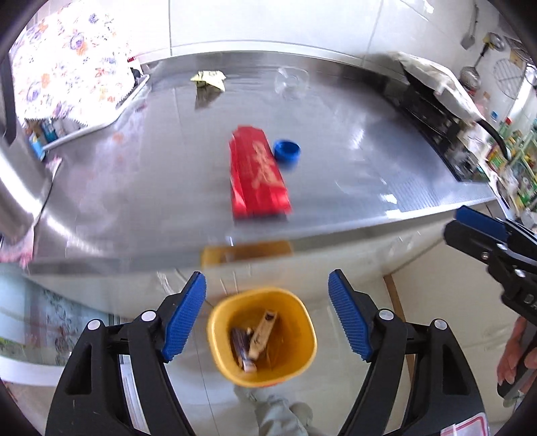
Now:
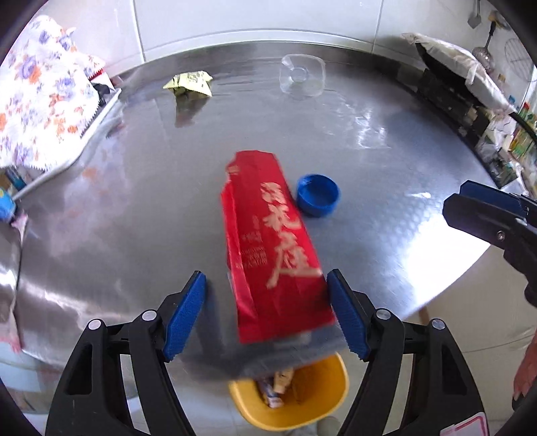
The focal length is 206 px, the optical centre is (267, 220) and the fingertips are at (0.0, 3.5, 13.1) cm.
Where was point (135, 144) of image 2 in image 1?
[157, 120]
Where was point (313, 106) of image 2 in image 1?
[298, 106]
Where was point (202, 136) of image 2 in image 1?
[214, 119]
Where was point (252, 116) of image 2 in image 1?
[252, 108]
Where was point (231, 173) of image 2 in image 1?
[234, 136]
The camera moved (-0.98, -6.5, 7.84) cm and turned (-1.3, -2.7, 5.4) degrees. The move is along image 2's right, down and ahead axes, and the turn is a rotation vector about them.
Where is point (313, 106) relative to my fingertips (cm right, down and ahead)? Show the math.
Match in image 1: (298, 106)
Lens distortion: too large to triangulate
Estimated depth ≈ 23.8 cm
Right of the camera ≈ 6.1 cm
Down from the camera ≈ -15.0 cm
From the fingertips = (right, down, depth) − fingertips = (6.1, -15.0, 23.8) − (0.0, 3.5, 13.1) = (6.1, -18.5, 10.7) cm
Would closing now pinch that exact spot? no
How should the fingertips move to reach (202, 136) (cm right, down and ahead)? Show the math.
Match in image 1: (214, 119)
Lens distortion: too large to triangulate
Estimated depth ≈ 20.0 cm
Right of the camera ≈ -6.9 cm
Down from the camera ≈ -9.0 cm
From the fingertips = (right, down, depth) − fingertips = (-6.9, -9.0, 20.0) − (0.0, 3.5, 13.1) = (-6.9, -12.5, 6.9) cm
Would closing now pinch that exact spot? no
